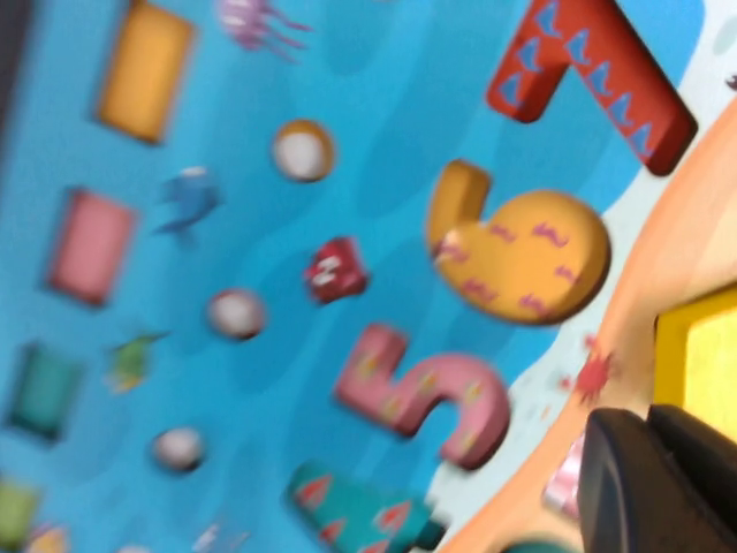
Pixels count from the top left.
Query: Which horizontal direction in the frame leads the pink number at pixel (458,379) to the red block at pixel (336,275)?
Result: Left.
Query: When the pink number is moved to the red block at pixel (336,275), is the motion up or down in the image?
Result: Up.
